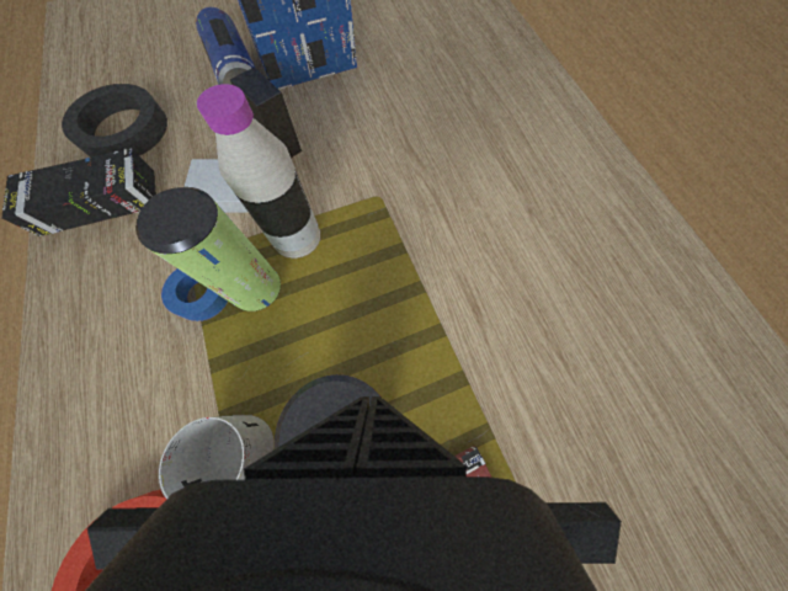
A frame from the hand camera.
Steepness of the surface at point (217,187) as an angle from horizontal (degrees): 0
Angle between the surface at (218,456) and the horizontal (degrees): 0
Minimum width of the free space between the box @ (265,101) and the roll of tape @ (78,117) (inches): 5.1
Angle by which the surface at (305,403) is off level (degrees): 0
